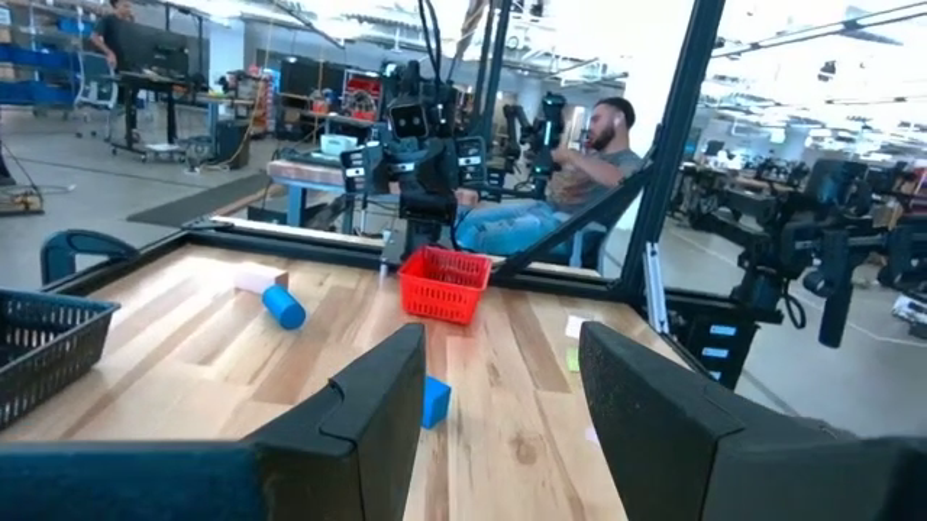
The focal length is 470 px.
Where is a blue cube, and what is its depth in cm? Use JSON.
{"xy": [436, 388], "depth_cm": 40.5}
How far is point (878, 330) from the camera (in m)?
3.687
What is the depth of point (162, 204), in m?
3.747
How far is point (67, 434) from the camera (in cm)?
32.6
